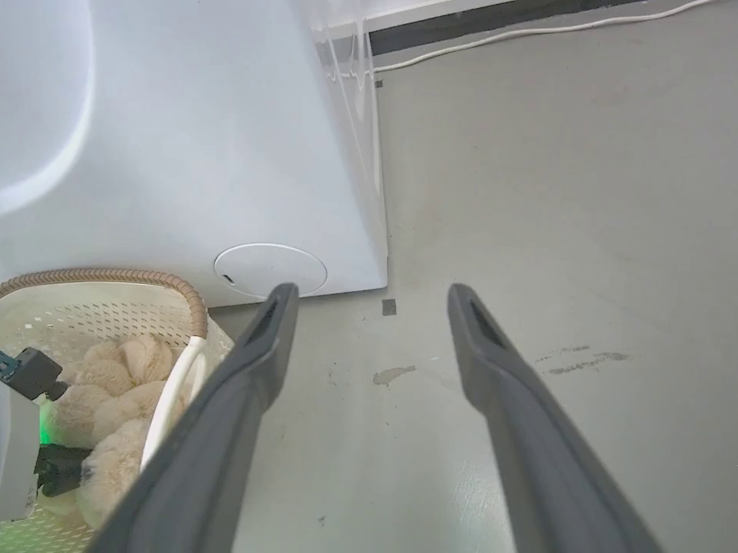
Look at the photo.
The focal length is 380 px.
Question: From this vantage point, how far off is the washing machine at pixel 164,154?
Answer: about 9.8 inches

Question: what is distance between the surface at 306,385 and the surface at 438,288
Answer: about 7.5 inches

Question: what depth is the surface at 438,288 at
Answer: about 17.8 inches

Question: Report the point-to-point distance between the washing machine at pixel 164,154 and the surface at 530,155.
Answer: about 18.3 inches

Question: Compare the depth of the surface at 122,354 and the surface at 530,155. Which is farther?
Answer: the surface at 530,155

